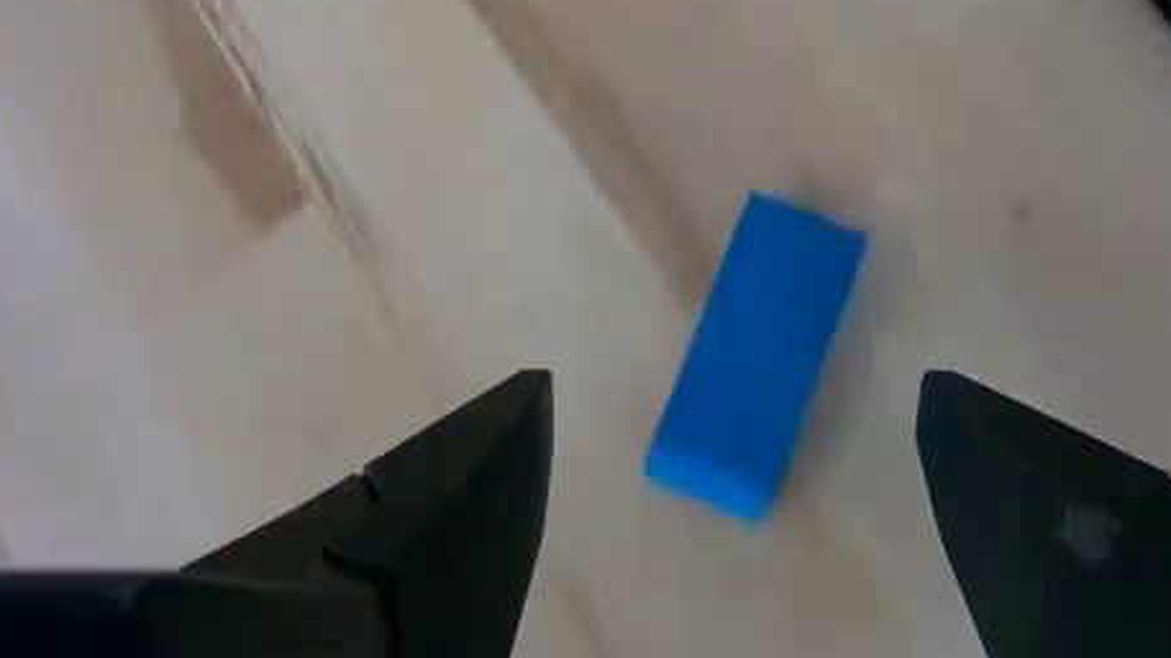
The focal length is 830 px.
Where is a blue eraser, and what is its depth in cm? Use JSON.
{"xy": [754, 354], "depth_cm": 13.1}
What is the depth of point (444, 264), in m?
0.147
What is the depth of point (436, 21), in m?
0.153
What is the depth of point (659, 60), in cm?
14.7
